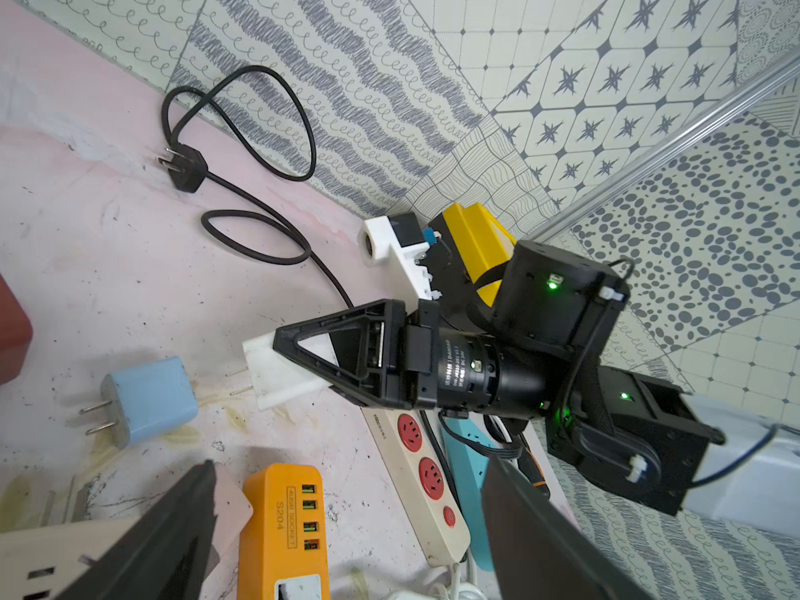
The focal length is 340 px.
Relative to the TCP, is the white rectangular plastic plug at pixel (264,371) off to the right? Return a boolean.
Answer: False
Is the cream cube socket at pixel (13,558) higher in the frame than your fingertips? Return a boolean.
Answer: False
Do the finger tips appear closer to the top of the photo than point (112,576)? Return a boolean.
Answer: True
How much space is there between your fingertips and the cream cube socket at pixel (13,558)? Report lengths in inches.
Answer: 5.1 inches
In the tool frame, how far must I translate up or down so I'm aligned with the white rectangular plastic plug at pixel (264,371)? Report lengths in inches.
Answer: Down: 2.2 inches
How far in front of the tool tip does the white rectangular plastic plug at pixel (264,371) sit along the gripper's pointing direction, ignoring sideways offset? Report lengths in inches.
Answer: 4.5 inches
